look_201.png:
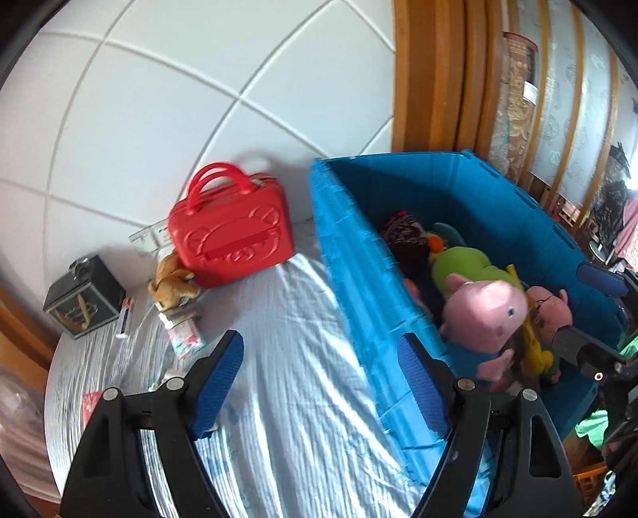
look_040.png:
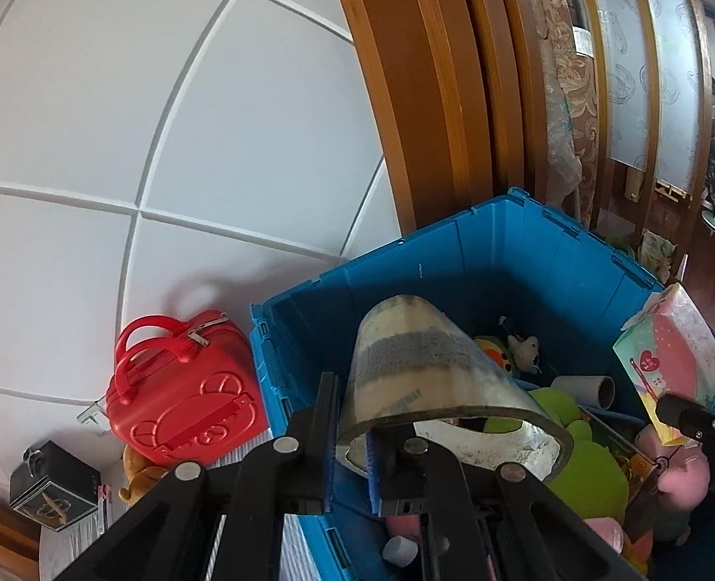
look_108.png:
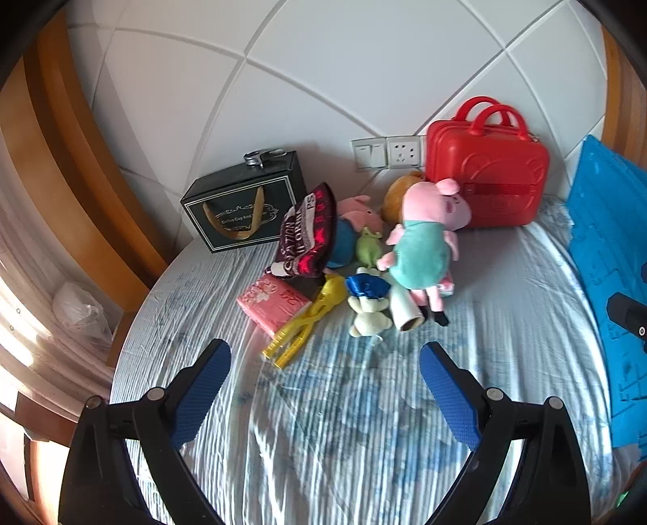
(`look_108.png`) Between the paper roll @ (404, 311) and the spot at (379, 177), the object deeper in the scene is the spot at (379, 177).
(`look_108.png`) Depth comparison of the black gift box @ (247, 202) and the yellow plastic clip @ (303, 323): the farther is the black gift box.
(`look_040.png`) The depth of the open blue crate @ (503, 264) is 465 millimeters.
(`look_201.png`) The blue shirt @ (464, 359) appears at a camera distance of 231 millimeters.
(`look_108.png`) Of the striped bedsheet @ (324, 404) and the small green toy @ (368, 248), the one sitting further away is the small green toy.
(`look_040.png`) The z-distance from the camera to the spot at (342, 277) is 386 millimeters.
